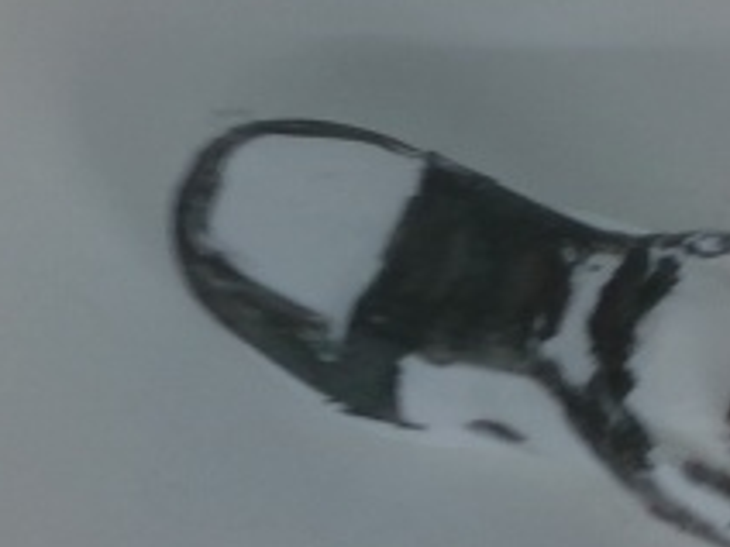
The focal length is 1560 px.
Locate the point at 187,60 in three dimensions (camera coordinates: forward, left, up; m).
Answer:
(0.361, 0.041, 0.049)

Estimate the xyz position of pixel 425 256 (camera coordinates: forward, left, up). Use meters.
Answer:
(0.299, -0.012, 0.003)

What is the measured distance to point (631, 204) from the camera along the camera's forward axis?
35.9 cm

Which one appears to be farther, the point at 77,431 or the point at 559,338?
the point at 77,431

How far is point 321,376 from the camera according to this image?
1.026 ft

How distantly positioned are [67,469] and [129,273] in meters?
0.045

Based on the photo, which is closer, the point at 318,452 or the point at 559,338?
the point at 559,338

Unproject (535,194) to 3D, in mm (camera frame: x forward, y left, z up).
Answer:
(357, -39, 18)

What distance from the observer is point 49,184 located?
0.350 m

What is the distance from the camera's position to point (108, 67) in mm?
360

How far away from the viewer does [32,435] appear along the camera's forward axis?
0.332 meters

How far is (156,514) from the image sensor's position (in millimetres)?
328

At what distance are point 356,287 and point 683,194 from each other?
10.0cm

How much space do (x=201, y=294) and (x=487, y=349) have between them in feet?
0.203

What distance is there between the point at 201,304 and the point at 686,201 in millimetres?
119

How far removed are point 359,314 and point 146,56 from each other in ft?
0.324

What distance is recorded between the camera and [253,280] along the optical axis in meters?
0.306

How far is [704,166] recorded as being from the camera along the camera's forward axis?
1.200 ft

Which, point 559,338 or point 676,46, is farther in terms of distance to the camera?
point 676,46

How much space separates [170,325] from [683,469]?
0.119 metres

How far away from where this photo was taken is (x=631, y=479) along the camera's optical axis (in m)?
0.287
